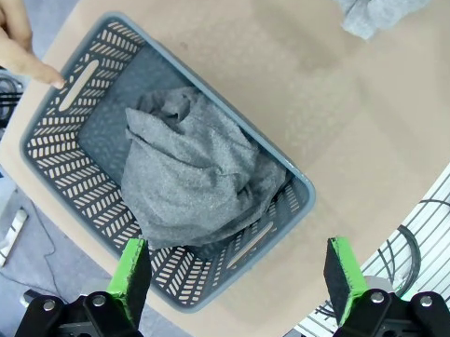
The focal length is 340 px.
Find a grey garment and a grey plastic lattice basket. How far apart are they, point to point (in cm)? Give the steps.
Grey garment: pixel (199, 181), depth ≈ 39.0 cm
Grey plastic lattice basket: pixel (73, 148), depth ≈ 47.2 cm
Difference in the image plane ≈ 20.1 cm
Depth difference = 47.2 - 39.0 = 8.2 cm
Distance = √(difference in the image plane² + depth difference²) = √(20.1² + 8.2²) = 21.7 cm
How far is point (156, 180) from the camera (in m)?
0.402
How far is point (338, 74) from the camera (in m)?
0.431
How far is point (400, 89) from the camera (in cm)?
42.0
